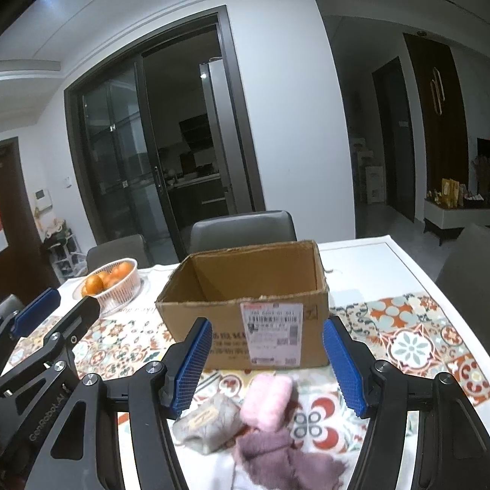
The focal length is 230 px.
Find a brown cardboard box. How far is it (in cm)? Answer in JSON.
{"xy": [210, 285], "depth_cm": 43.8}
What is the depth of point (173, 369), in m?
0.076
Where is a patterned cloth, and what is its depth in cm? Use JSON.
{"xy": [406, 330], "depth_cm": 34.2}
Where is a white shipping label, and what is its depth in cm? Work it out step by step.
Position in the image: (273, 325)
Edge pixels: (245, 334), (301, 335)
Apparent size = sqrt((301 - 245)^2 + (335 - 334)^2) = 56 px
Real size ≈ 7.3 cm
Distance = focal length * real size / apparent size = 230 * 7.3 / 56 = 30.0 cm
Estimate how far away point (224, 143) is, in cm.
147.5
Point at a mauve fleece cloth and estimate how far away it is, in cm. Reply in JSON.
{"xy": [268, 456], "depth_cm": 18.1}
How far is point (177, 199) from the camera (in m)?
3.381
